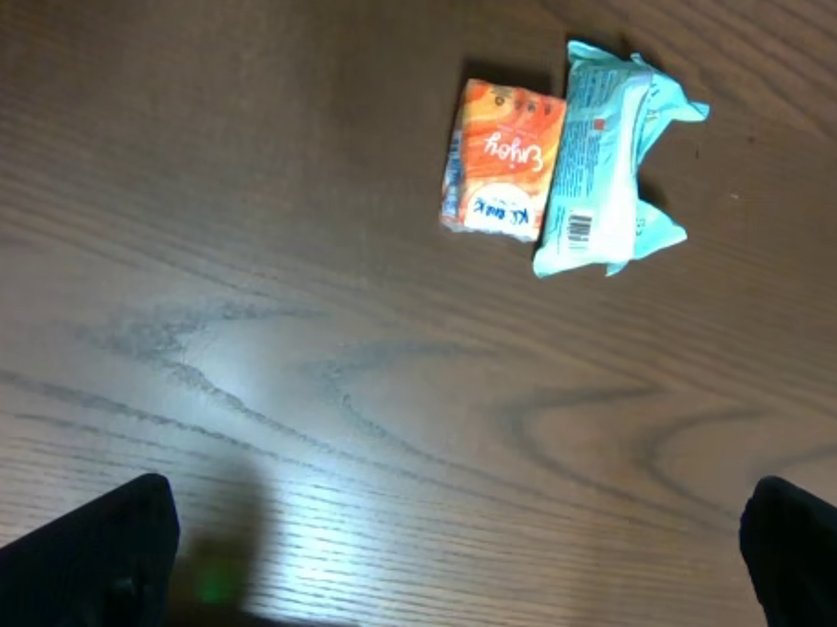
Query: How do I get the teal packet near x=605, y=227 to the location of the orange box near x=508, y=127? Answer in camera directions: left/right, up/down, forward/back. (in centimeters)
Result: left: 5.2 cm / up: 4.8 cm / back: 1.6 cm
Query: Is the orange box near x=508, y=127 narrow enough to fit between fingers with a 13 cm opening? Yes or no?
Result: yes
